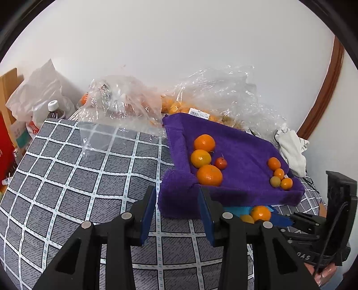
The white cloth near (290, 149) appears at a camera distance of 0.372 m.
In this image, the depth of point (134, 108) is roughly 0.258 m.
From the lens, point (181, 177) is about 0.161 m away.
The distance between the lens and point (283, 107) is 0.452 m.
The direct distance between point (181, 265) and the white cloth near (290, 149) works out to 0.501 m.
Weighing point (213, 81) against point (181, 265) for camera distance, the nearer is point (181, 265).
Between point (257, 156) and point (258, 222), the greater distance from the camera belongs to point (257, 156).
